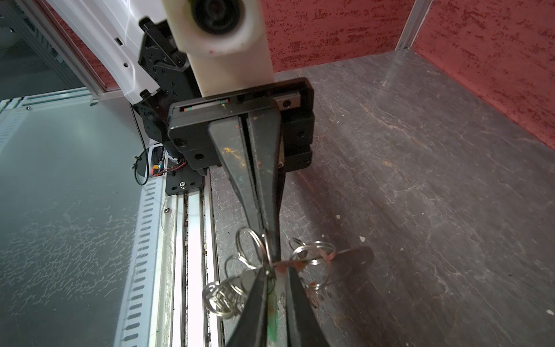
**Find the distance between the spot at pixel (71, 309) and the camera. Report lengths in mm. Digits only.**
274

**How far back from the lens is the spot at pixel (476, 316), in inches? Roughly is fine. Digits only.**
10

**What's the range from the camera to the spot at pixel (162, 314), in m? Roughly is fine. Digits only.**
0.27

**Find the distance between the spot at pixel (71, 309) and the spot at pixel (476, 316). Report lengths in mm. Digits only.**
553

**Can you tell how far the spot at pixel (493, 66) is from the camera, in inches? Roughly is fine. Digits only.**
20

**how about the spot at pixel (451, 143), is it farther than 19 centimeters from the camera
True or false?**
true

